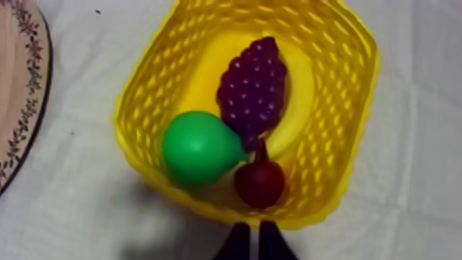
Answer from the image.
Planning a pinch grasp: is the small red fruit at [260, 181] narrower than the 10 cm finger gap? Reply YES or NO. YES
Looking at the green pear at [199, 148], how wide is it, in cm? 6.5 cm
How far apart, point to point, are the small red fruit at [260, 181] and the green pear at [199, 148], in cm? 6.2 cm
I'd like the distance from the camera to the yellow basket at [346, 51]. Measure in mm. 299 mm
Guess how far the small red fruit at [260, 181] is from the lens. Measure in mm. 287 mm
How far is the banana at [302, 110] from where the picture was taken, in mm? 315 mm
